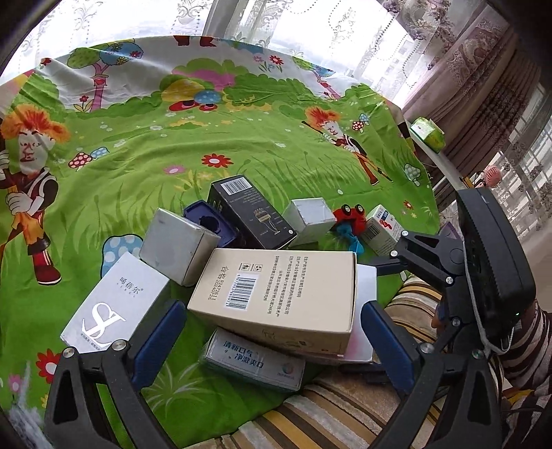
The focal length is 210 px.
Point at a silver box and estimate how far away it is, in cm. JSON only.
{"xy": [311, 217], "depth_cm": 20.3}
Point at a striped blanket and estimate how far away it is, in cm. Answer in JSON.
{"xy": [328, 408], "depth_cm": 11.3}
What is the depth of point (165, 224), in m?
0.135
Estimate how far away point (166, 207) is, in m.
0.195
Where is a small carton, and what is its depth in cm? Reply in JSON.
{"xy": [383, 228], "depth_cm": 24.6}
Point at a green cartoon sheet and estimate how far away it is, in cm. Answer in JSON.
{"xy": [145, 145], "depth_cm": 23.5}
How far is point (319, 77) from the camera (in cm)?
51.5
